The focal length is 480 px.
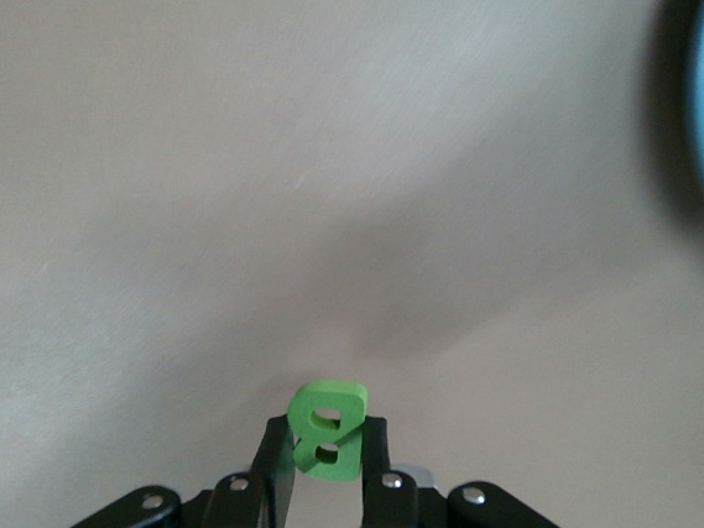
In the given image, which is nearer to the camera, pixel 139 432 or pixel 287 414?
pixel 287 414

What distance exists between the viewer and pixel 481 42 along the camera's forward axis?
0.609ft

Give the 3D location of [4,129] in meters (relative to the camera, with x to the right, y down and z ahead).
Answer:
(-0.133, -0.052, 0.184)

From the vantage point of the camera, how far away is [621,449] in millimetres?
219

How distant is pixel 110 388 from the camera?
204mm

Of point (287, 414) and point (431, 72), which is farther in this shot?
point (431, 72)

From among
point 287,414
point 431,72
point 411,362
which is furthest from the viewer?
point 411,362

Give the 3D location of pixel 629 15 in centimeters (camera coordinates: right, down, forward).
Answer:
(10.8, -9.7, 18.5)

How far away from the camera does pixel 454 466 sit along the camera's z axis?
0.217 m

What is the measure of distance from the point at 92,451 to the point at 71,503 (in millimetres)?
28

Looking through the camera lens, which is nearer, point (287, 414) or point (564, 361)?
point (287, 414)

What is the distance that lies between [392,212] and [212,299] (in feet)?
0.272

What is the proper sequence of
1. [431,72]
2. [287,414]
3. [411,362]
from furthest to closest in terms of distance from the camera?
1. [411,362]
2. [431,72]
3. [287,414]

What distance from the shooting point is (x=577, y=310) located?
0.677 feet

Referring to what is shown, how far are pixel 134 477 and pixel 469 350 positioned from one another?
0.522 ft

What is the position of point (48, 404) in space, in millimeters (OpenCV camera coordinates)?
(-130, 60, 204)

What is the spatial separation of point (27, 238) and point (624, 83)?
247 mm

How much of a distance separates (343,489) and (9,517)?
149 mm

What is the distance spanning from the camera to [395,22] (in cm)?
18.3

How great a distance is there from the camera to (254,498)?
110 mm

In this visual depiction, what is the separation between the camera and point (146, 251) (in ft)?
0.638

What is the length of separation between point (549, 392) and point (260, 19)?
19.7 cm

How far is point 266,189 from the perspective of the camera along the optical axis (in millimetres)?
192
